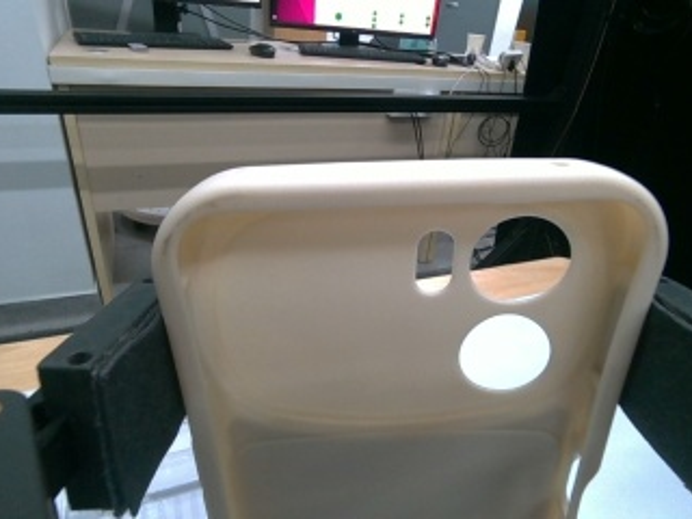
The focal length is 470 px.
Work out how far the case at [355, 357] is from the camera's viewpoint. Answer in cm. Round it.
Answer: 8
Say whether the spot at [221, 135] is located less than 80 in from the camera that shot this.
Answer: Yes.
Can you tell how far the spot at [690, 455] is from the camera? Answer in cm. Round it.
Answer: 7
